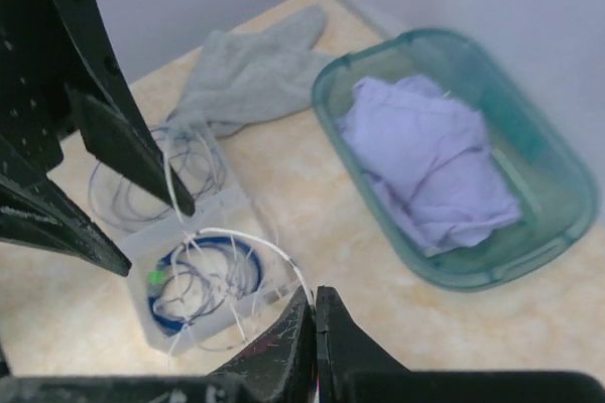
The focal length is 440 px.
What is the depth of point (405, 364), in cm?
50.8
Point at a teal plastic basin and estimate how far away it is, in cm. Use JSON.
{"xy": [548, 175], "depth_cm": 55.2}
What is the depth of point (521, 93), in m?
0.56
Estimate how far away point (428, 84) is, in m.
0.62
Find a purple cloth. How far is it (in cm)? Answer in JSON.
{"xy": [413, 132], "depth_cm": 53.1}
